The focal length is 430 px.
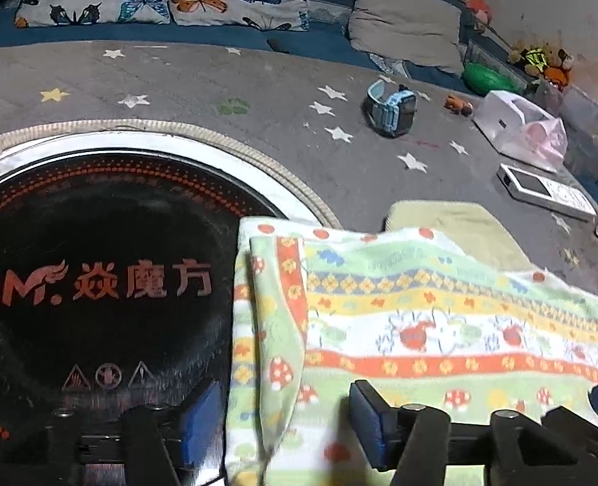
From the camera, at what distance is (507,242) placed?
296mm

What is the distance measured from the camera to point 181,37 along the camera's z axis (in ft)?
4.294

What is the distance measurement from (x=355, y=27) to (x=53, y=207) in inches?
75.12

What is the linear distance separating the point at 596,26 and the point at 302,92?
6.508 feet

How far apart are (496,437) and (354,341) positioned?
0.118 metres

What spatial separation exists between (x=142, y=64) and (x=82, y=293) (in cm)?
28.0

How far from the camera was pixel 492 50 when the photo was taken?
1930 mm

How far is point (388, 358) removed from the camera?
0.191 m

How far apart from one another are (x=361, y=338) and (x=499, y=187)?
0.967ft

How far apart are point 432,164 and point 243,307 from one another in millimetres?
262

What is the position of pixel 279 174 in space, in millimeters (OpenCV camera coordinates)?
(-14, -50, 303)

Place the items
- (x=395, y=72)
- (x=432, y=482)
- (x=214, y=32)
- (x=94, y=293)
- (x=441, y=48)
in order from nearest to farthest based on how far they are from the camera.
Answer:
(x=432, y=482), (x=94, y=293), (x=214, y=32), (x=395, y=72), (x=441, y=48)

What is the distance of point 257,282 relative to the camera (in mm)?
208

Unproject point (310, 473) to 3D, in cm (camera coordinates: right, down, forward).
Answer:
(0.5, 8.3, 13.8)

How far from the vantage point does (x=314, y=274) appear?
21.9 centimetres

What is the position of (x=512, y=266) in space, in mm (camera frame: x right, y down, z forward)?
(153, 14, 278)

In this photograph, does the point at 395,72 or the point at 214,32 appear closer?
the point at 214,32

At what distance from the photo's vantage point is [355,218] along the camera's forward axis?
29.2 cm

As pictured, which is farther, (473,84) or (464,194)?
(473,84)

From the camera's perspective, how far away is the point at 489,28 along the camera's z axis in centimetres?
204.4

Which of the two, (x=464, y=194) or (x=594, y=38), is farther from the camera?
(x=594, y=38)

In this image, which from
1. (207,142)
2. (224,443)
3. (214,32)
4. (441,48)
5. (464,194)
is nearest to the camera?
(224,443)

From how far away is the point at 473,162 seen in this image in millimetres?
429
